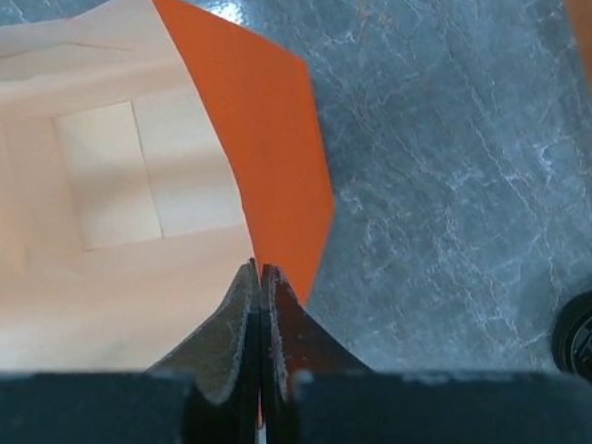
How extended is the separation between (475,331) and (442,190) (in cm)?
12.2

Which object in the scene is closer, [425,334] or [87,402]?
[87,402]

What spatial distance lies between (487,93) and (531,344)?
21.0 centimetres

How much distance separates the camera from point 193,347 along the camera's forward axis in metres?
0.09

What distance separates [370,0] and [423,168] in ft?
0.45

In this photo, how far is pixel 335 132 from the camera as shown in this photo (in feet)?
1.35

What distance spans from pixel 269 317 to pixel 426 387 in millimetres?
71

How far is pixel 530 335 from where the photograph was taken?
0.44 meters

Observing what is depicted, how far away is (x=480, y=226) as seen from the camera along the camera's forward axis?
1.401ft

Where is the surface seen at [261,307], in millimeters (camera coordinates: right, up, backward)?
(-7, -18, -110)

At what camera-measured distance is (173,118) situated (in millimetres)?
267

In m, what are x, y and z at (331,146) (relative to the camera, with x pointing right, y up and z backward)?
(0.028, 0.060, -0.413)

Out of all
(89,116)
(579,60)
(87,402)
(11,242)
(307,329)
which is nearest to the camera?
(87,402)

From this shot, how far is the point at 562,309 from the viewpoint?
439 millimetres

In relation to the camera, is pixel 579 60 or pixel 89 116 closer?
pixel 89 116

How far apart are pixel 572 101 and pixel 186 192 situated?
0.32 metres

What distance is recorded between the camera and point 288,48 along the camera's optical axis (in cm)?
40.2

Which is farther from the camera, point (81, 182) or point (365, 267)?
point (365, 267)

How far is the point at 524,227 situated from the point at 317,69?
210 mm

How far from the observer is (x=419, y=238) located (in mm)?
427

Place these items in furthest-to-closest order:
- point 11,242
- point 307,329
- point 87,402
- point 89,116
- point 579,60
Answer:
point 579,60 → point 89,116 → point 11,242 → point 307,329 → point 87,402

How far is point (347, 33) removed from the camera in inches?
15.79

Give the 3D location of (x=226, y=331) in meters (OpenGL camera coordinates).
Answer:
(-0.013, -0.020, -0.095)
